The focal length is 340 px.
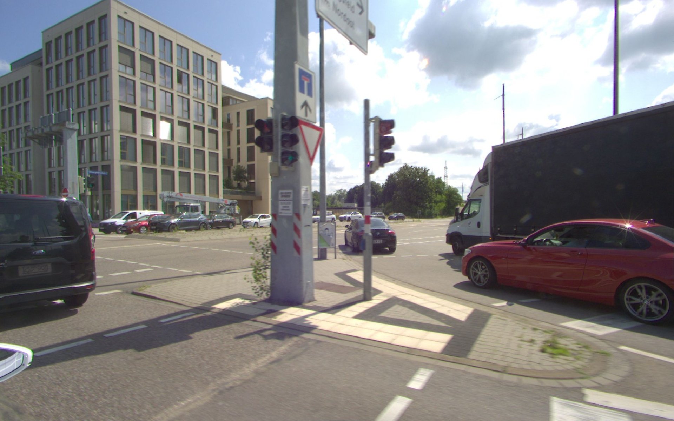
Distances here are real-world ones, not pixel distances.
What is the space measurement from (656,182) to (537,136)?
315 cm

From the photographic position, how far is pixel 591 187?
844 centimetres

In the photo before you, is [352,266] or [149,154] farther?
[149,154]

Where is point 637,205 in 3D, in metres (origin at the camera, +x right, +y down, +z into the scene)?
(6.61, -0.24, 7.59)

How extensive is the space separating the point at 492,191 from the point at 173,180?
47.3 metres

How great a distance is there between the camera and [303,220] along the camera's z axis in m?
5.85

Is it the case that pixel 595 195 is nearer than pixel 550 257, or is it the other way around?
pixel 550 257

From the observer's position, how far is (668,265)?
4.63 metres

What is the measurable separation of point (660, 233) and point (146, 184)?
5062cm

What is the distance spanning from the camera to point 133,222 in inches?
989

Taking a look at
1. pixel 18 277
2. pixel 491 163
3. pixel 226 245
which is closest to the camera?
pixel 18 277

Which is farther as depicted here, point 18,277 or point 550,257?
point 550,257

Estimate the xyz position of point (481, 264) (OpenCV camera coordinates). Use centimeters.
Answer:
(296, 95, 708)

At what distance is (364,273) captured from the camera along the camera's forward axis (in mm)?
9103

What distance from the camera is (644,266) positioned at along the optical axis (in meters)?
4.82

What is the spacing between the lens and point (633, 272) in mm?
4915

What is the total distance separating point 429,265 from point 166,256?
29.8 ft

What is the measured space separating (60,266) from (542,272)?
7672mm

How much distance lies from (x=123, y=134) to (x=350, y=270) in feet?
145

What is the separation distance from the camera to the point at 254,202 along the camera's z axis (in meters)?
69.1

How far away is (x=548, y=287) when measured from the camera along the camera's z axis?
19.4ft

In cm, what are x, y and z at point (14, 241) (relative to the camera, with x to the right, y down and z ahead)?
(-422, 32, 450)

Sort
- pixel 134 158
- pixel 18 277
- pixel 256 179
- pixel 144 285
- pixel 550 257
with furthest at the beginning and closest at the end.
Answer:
1. pixel 256 179
2. pixel 134 158
3. pixel 144 285
4. pixel 550 257
5. pixel 18 277
